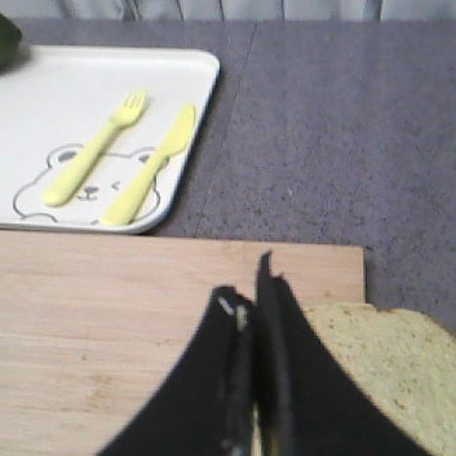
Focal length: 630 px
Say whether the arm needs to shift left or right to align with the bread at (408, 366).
I'm going with right.

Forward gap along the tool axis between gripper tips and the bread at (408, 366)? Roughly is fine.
0.18 m forward.

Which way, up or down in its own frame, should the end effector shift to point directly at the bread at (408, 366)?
Move the gripper down.

